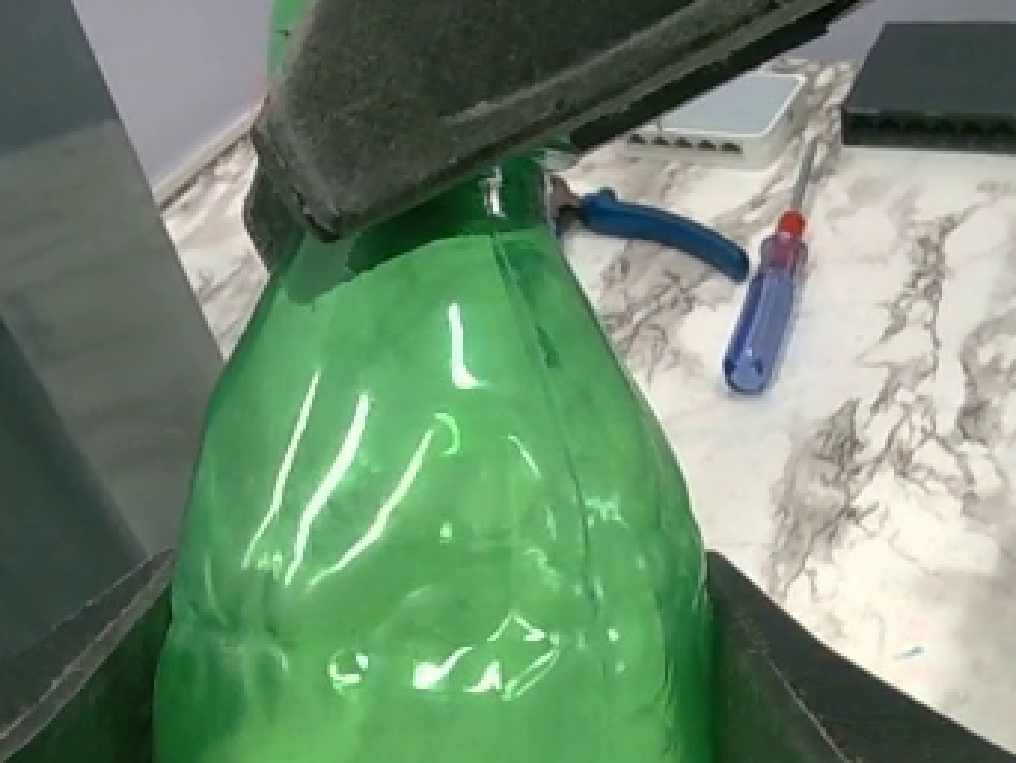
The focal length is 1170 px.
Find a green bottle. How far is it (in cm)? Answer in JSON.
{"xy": [438, 714], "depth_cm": 10.3}
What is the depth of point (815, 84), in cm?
71.1
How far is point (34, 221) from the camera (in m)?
0.363
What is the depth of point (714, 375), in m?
0.544
